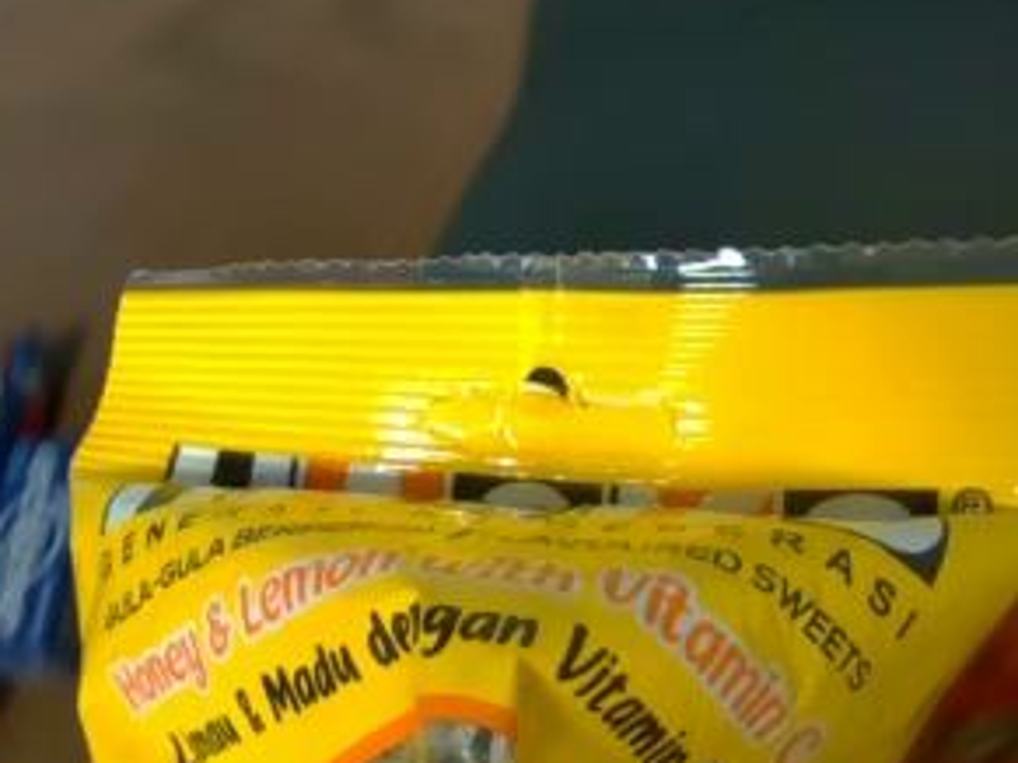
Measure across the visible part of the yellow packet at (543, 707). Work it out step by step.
Real span: about 8.8 cm
Edge pixels: (81, 712), (927, 703)
Span in the image = sqrt((927 - 81)^2 + (712 - 703)^2) = 846 px
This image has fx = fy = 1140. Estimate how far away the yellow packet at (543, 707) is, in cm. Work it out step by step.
Distance from the camera = focal length * real span / span in the image = 1140 * 8.8 / 846 = 11.9 cm
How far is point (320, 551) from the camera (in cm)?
11.3
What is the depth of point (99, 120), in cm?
46.6
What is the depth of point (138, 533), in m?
0.126
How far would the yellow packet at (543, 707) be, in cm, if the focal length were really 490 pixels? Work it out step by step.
Distance from the camera = focal length * real span / span in the image = 490 * 8.8 / 846 = 5.1 cm
